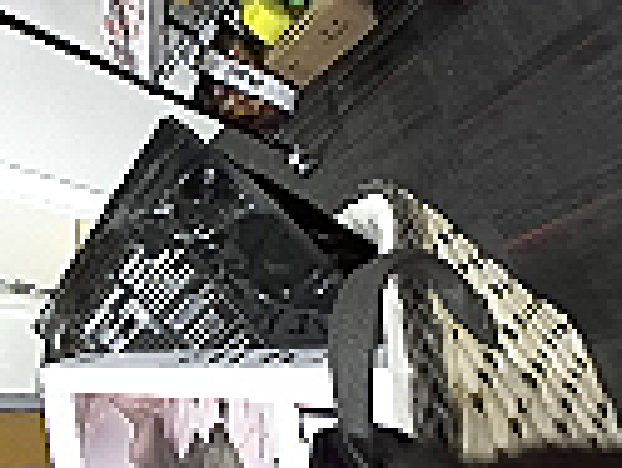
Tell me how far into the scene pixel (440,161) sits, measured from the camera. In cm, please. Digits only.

110.6

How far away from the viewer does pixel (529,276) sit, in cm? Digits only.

89.5

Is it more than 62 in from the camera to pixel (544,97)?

no

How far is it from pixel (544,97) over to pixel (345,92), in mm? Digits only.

643

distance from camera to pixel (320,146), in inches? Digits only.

57.9

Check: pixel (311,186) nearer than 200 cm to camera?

yes

